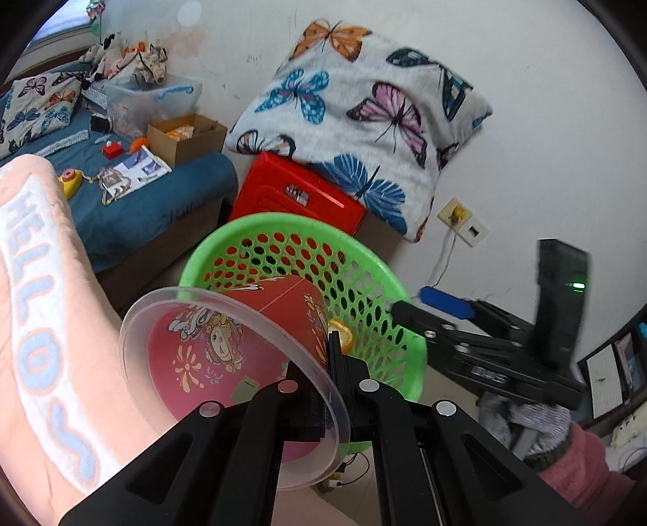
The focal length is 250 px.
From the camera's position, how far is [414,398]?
0.22 metres

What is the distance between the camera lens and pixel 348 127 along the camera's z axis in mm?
481

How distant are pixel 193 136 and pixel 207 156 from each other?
11.7 cm

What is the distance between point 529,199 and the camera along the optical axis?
553mm

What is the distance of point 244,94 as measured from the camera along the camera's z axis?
704 mm

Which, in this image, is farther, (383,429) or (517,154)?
(517,154)

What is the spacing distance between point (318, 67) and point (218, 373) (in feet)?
2.15

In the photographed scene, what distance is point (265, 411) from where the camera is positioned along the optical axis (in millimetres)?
67

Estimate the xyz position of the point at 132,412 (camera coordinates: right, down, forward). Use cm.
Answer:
(-12.4, 9.0, 10.8)

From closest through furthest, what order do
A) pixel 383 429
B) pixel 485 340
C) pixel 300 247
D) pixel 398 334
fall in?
pixel 383 429
pixel 485 340
pixel 398 334
pixel 300 247

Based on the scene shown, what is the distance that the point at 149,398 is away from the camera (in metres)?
0.09

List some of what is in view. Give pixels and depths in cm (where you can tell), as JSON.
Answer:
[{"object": "green perforated basket", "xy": [387, 278], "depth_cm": 32.2}, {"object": "pink blanket", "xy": [36, 291]}, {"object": "red printed cup", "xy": [242, 340]}, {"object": "clear plastic lid", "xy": [227, 307]}]

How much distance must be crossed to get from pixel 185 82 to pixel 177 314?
1165mm

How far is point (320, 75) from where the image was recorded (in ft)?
1.48

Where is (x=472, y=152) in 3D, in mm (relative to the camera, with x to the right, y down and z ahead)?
(435, -357, 565)

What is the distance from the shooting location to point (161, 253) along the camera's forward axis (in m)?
0.72

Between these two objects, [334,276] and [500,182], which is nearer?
[334,276]

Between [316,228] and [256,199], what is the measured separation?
292 mm
